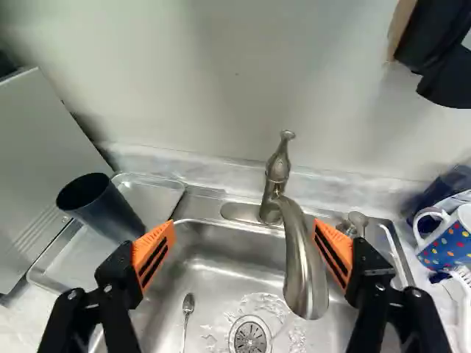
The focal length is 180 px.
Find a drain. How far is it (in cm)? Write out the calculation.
Position in the image: (249, 336)
Endpoints: (229, 334), (268, 334)
Span in the image = 268 - 229 = 39 px
True span: about 10.6 cm
Distance = focal length * true span / span in the image = 180 * 10.6 / 39 = 48.9 cm
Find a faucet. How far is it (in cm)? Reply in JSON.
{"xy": [305, 287], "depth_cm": 19.2}
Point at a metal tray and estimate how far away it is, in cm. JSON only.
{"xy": [66, 266], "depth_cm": 37.4}
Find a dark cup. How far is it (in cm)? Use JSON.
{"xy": [107, 205], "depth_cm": 31.6}
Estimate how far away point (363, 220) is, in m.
0.388
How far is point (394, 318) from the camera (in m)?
0.104
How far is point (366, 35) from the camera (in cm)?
24.8
